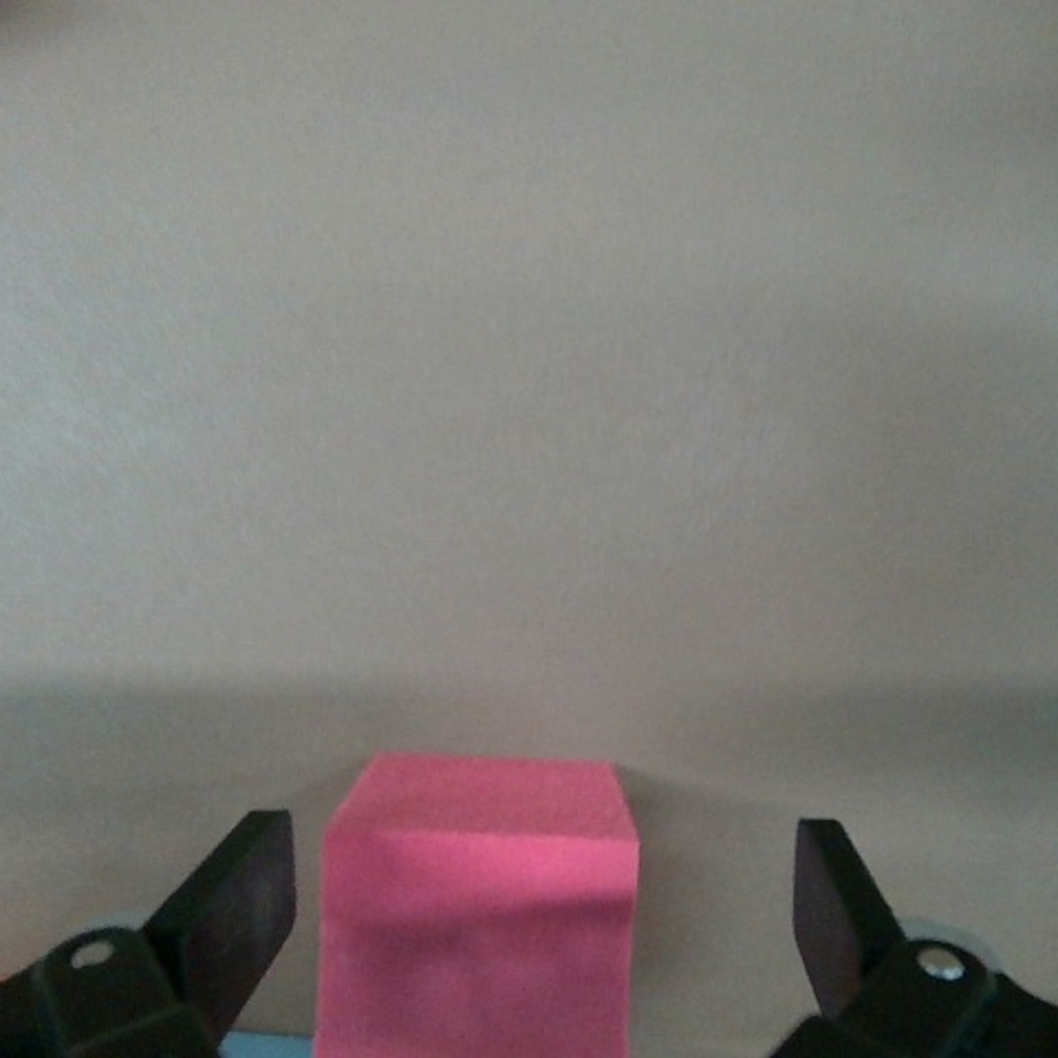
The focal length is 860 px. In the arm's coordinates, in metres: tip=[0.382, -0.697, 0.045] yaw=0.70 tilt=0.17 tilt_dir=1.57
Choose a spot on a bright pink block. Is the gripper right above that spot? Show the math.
Bright pink block: pixel (477, 871)
Going straight down, the gripper lands at: (546, 861)
Gap right in the picture: about -0.014 m
Gap up in the picture: about 0.001 m
Picture right, in the arm's axes = (cos(yaw), sin(yaw)) = (cos(0.70), sin(0.70)) = (0.765, 0.644)
Picture up, in the arm's axes = (-sin(yaw), cos(yaw)) = (-0.644, 0.765)
Move = gap right * picture right + gap up * picture up = -0.014 * (0.765, 0.644) + 0.001 * (-0.644, 0.765) = (-0.011, -0.008) m
Goal = tip + move = (0.382, -0.697) + (-0.011, -0.008) = (0.371, -0.705) m
Distance to move = sqrt((-0.011)^2 + (-0.008)^2) = 0.014 m
Lined up (within 0.02 m)? 0.014 < 0.02, so yes
